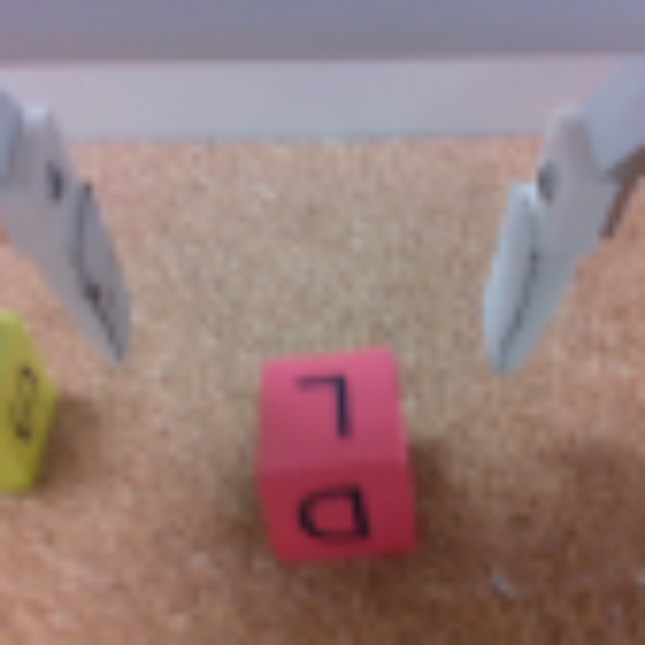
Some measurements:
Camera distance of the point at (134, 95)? 34.7 cm
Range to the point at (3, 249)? 29.9 cm
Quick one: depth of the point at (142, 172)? 33.2 cm
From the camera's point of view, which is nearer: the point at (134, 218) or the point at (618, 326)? the point at (618, 326)
